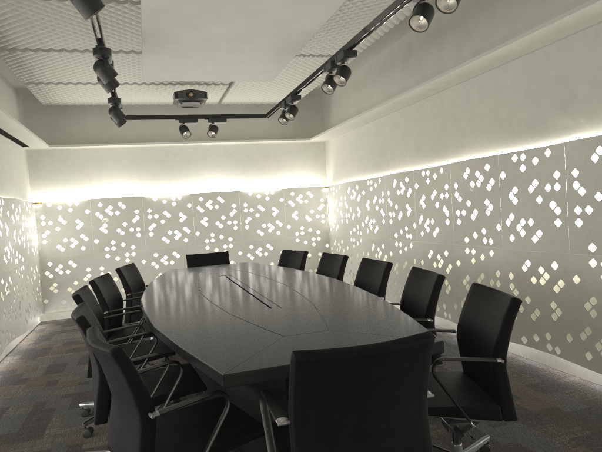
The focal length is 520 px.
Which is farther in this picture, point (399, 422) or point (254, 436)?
point (254, 436)

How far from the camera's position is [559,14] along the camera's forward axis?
10.1 ft

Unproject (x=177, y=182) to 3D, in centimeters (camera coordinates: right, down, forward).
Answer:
(-157, -55, 661)

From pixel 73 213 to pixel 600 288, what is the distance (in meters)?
5.45

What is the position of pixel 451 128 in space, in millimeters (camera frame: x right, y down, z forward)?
(1223, -792, 4245)

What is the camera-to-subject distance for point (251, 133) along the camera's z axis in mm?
6874

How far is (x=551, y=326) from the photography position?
325 centimetres

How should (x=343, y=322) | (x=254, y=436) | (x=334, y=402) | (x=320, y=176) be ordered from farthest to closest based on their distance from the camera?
(x=320, y=176), (x=343, y=322), (x=254, y=436), (x=334, y=402)

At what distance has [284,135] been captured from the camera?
23.0 ft

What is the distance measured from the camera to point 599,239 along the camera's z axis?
2863 millimetres

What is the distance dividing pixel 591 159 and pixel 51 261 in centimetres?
557

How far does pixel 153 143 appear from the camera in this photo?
6293 mm

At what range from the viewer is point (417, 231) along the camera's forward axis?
15.6 ft

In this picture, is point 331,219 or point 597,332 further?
point 331,219

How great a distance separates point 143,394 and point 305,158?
18.8ft

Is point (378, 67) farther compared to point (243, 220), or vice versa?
point (243, 220)

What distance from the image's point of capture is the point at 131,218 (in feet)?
20.7

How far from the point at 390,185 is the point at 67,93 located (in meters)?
3.48

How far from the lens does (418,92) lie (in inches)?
170

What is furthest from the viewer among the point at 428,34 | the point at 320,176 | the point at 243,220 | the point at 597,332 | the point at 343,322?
the point at 320,176

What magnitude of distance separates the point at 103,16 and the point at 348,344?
2877 millimetres

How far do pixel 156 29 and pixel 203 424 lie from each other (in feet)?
6.83

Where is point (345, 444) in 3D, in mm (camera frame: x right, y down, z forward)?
(121, 597, 1426)
